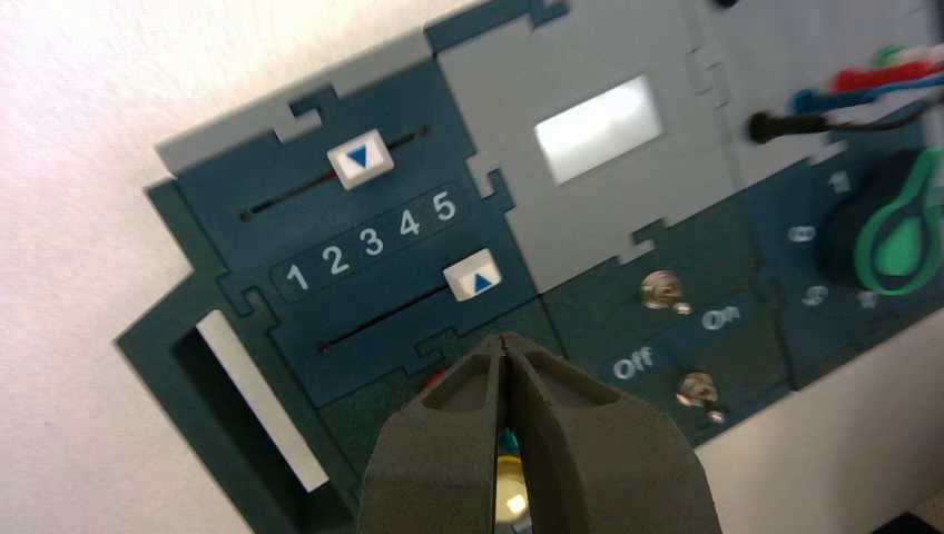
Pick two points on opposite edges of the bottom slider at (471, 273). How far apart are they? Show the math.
Physical size ≈ 1.5 cm
Opposite edges: (464, 258), (481, 293)
Apparent size = √((481 - 464)² + (293 - 258)²) = 39 px
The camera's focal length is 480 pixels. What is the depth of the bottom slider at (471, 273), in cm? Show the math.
Distance from the camera = focal length × physical size / apparent size = 480 × 1.5 / 39 = 18.5 cm
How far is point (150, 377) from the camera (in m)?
0.173
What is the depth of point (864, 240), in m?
0.201
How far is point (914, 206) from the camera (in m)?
0.201
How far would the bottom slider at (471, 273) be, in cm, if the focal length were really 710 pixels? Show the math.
Distance from the camera = focal length × physical size / apparent size = 710 × 1.5 / 39 = 27.3 cm
